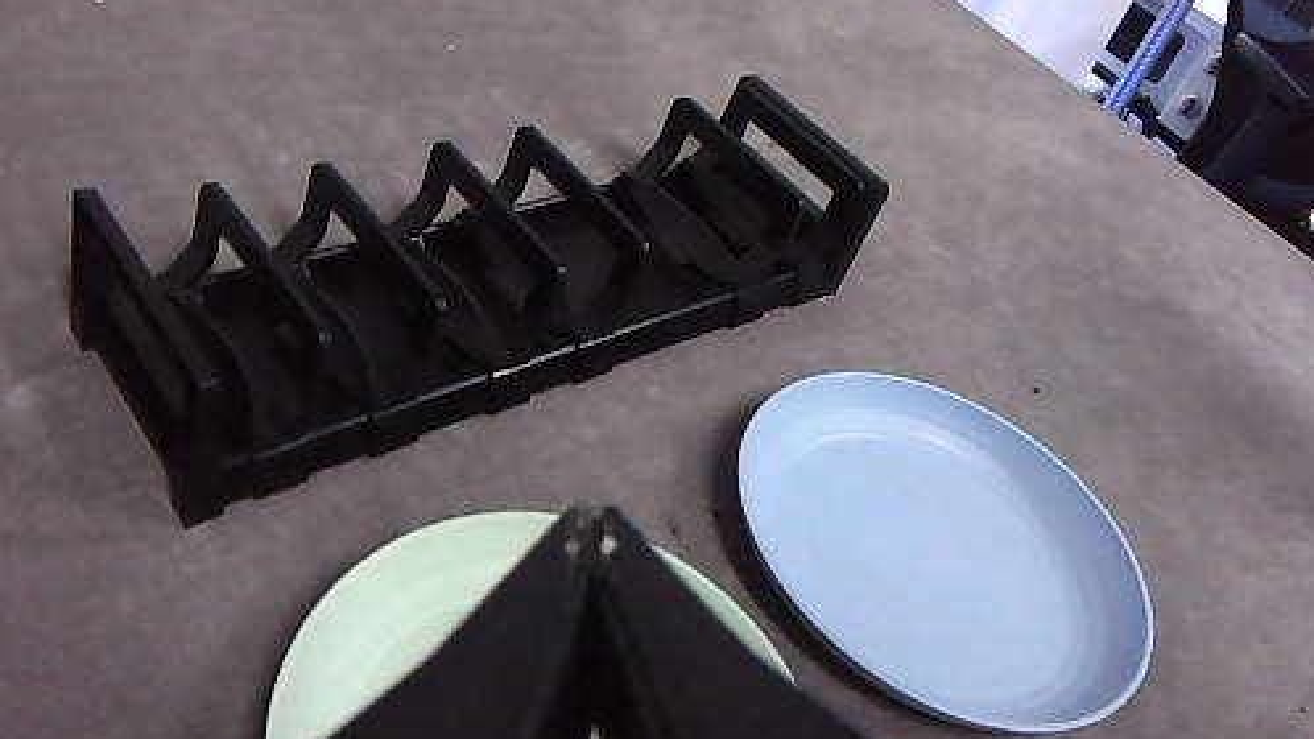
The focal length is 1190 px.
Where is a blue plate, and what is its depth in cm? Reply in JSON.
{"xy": [943, 550], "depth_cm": 56.9}
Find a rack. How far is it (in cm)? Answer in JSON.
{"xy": [296, 360], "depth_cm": 49.6}
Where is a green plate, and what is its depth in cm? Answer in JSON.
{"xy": [386, 616], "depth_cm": 45.1}
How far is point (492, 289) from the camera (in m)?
0.58
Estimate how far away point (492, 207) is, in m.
0.56
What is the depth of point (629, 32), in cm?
87.8
